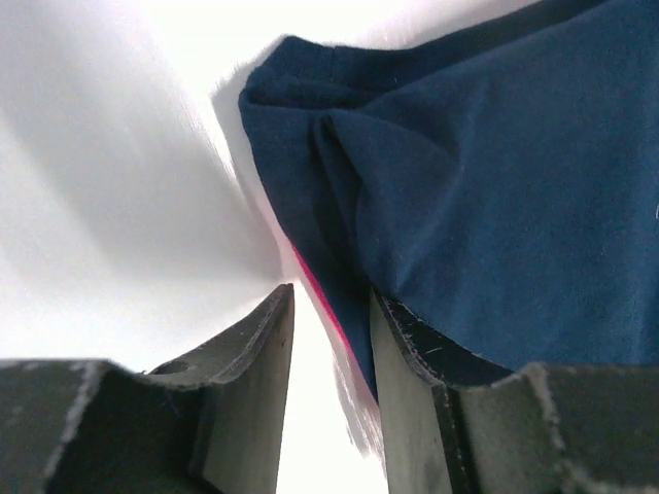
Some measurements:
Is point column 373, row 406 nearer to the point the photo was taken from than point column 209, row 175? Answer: No
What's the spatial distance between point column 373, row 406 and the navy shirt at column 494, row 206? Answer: Approx. 123 mm
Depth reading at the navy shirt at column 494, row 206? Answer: Approx. 160 mm
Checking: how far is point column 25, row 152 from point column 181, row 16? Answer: Approx. 64 mm
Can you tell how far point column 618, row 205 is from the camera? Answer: Approx. 172 mm
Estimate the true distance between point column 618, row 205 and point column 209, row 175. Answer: Approx. 172 mm
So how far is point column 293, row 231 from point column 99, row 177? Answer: Approx. 67 mm
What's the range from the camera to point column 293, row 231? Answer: Approx. 147 mm
